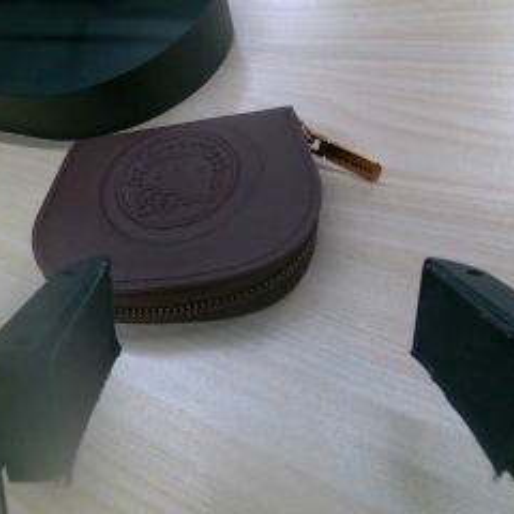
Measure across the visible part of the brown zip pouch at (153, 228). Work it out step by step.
Physical size ≈ 10.4 cm
Endpoints: (35, 247), (321, 201)
Apparent size = √((321 − 35)² + (247 − 201)²) = 290 px
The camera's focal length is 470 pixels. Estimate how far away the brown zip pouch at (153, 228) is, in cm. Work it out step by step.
Depth = focal length × physical size ÷ apparent size = 470 × 10.4 ÷ 290 = 16.9 cm
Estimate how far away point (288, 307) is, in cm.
16.5
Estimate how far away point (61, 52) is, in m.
0.307
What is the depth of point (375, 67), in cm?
23.0
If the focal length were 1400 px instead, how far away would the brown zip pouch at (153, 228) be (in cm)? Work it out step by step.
Depth = focal length × physical size ÷ apparent size = 1400 × 10.4 ÷ 290 = 50.2 cm
